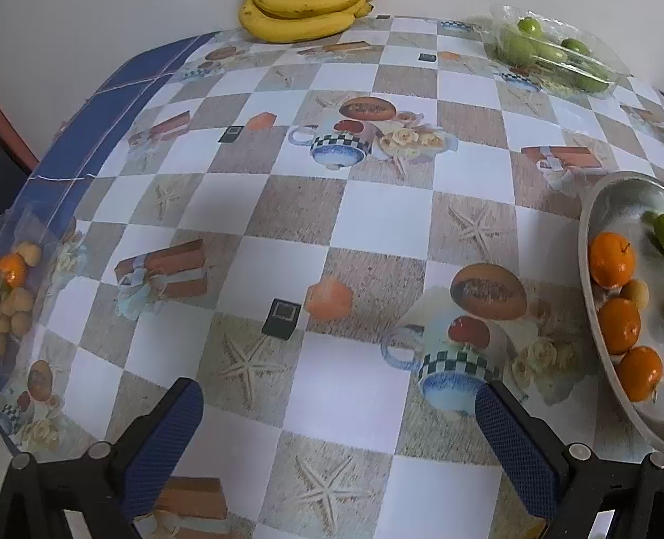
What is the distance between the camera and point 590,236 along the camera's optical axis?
0.182 meters

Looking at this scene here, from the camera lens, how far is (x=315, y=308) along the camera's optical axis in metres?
0.206

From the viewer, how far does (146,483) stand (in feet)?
0.197

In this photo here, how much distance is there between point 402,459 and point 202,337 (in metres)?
0.149

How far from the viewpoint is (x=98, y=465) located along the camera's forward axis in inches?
2.11

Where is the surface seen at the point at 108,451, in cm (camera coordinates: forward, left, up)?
(6.0, 5.7, -4.5)

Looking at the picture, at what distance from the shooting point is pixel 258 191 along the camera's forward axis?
259 millimetres

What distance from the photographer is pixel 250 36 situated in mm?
428

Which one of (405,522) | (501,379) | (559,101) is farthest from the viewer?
(559,101)

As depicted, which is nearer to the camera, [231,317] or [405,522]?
[405,522]

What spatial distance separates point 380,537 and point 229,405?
0.121m

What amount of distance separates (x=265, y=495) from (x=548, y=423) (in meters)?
0.175

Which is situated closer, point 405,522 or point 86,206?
point 405,522

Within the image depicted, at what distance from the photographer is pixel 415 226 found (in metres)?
0.224

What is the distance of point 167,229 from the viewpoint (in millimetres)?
257

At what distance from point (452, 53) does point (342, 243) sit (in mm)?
310

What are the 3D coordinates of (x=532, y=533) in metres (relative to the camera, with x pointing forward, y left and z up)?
(0.118, -0.118, -0.154)

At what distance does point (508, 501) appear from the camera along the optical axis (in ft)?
0.439

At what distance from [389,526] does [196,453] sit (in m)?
0.125

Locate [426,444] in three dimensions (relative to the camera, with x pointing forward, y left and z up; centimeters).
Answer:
(16.0, -5.3, -9.8)

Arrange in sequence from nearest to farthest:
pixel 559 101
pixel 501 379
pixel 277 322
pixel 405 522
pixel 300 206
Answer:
1. pixel 405 522
2. pixel 501 379
3. pixel 277 322
4. pixel 300 206
5. pixel 559 101

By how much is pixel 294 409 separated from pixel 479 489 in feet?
0.394

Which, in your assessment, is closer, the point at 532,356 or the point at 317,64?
the point at 532,356
